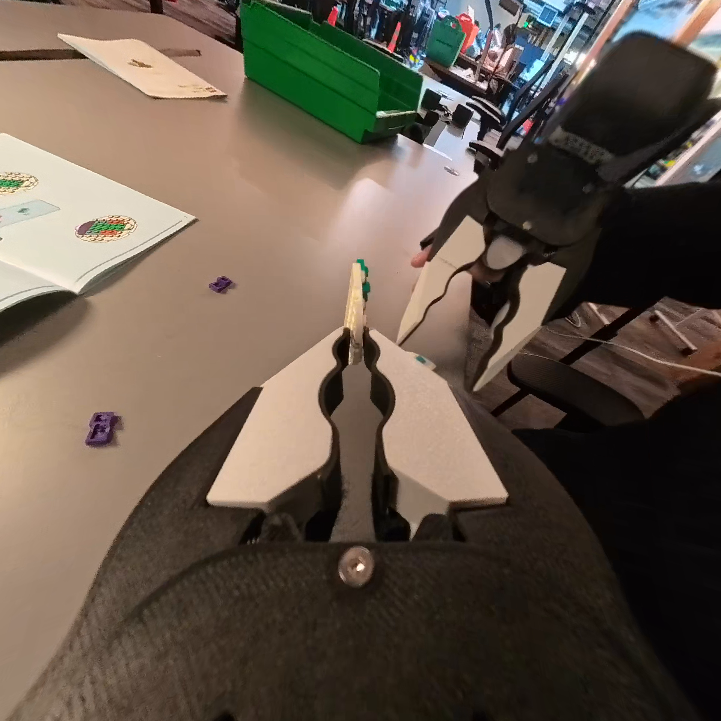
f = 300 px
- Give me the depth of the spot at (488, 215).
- Approximately 213 millimeters.
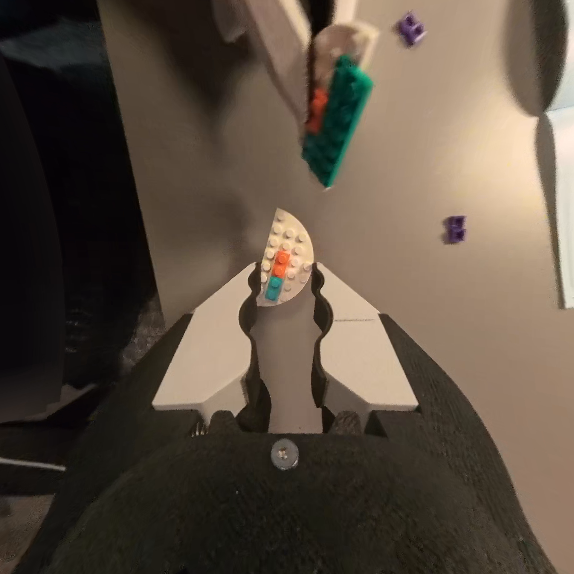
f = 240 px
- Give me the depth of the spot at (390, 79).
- Approximately 157 millimeters.
